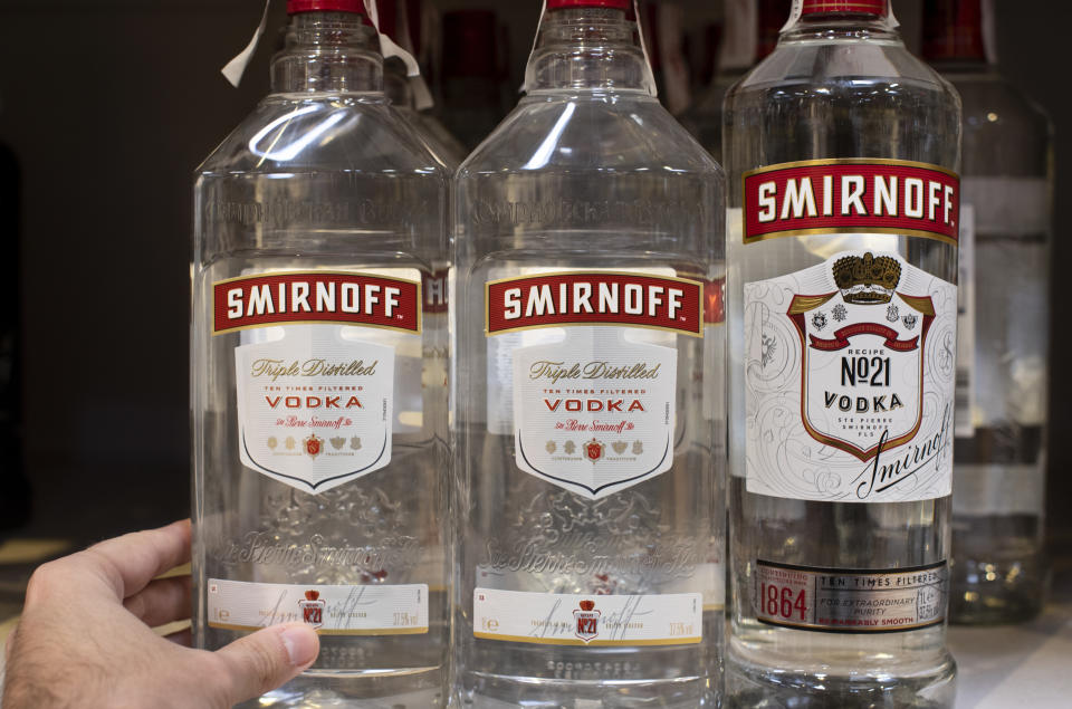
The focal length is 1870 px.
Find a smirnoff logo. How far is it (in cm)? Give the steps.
Pixel: (851, 199)
Opposite edges: (744, 199), (958, 199)
Size in pixels = 958 − 744 = 214 px
True size ≈ 7.9 cm
Depth = focal length × true size / size in pixels = 1870 × 7.9 / 214 = 69.0 cm
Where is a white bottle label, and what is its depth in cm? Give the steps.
Pixel: (851, 381)
Opposite edges: (842, 501), (860, 251)
Size in pixels = √((860 − 842)² + (501 − 251)²) = 251 px
True size ≈ 9.1 cm
Depth = focal length × true size / size in pixels = 1870 × 9.1 / 251 = 67.8 cm
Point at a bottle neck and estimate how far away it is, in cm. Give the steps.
Pixel: (587, 53)
Opposite edges: (533, 53), (643, 54)
Size in pixels = √((643 − 533)² + (54 − 53)²) = 110 px
True size ≈ 4.1 cm
Depth = focal length × true size / size in pixels = 1870 × 4.1 / 110 = 69.7 cm
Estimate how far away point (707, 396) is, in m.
0.682
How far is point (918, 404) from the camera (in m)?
0.684
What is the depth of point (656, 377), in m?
0.671
